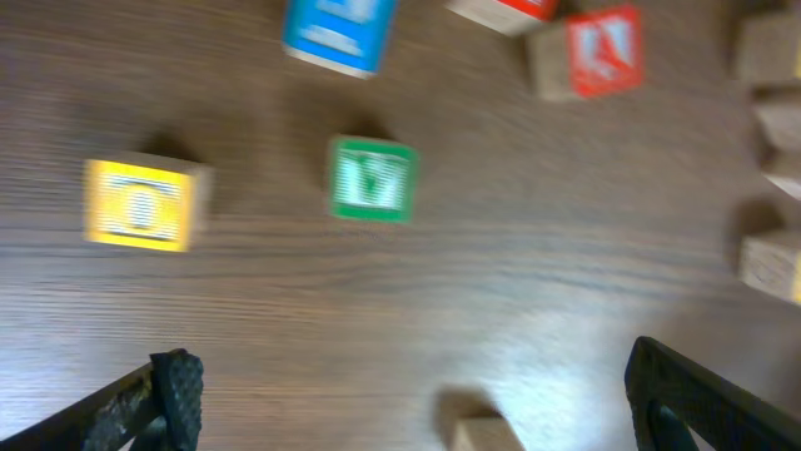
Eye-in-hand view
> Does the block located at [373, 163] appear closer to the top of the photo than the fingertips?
Yep
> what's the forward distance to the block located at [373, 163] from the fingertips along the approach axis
0.082m
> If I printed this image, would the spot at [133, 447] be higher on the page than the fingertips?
Nope
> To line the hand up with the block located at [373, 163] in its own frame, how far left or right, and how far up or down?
0.010m to the left, then 0.025m up
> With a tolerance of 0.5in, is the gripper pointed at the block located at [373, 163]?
Nope
